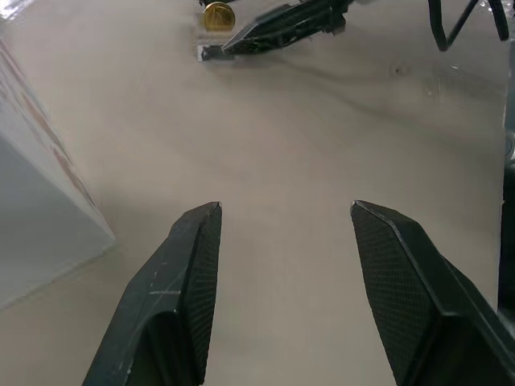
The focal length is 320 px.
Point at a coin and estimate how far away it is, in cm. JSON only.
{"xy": [218, 14], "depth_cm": 21.8}
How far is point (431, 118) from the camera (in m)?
0.24
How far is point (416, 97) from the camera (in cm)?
24.8
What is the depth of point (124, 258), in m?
0.16
